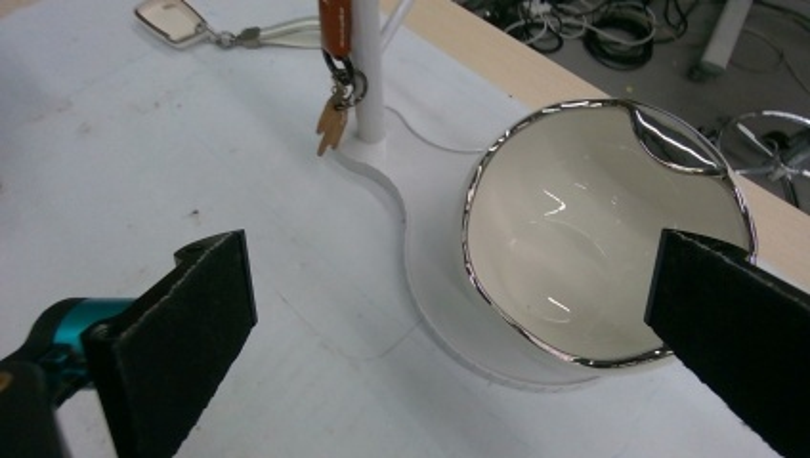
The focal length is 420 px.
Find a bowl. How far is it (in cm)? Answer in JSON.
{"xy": [600, 174], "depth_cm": 22.9}
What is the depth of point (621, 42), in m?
1.270
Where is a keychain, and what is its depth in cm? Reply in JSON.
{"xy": [180, 31], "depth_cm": 36.0}
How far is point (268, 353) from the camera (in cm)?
24.7
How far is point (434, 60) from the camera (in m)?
0.364
